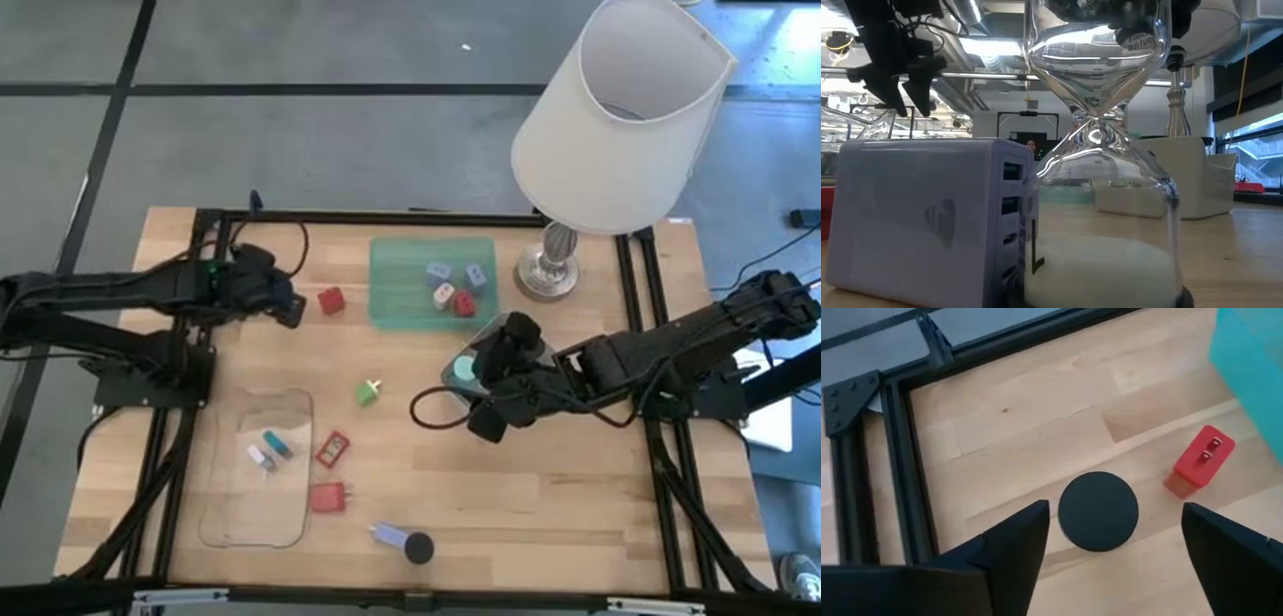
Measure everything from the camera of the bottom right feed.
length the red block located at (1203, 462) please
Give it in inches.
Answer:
2.5 inches
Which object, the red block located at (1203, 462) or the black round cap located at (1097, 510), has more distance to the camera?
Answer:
The red block
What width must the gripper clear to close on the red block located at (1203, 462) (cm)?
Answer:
2.8 centimeters
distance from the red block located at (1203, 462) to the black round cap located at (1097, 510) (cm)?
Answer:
10.0 centimeters
